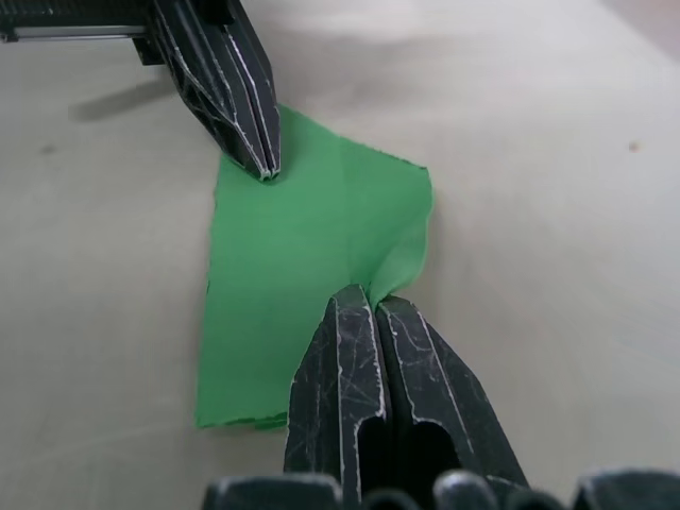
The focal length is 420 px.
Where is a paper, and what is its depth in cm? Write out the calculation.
Location: (343, 217)
Edges: (211, 263), (408, 284)
Apparent size = √((408 - 211)² + (284 - 263)²) = 198 px
Real size ≈ 5.6 cm
Depth = focal length × real size / apparent size = 420 × 5.6 / 198 = 11.9 cm
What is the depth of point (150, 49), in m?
0.15
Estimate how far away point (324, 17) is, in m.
0.20
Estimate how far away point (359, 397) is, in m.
0.06
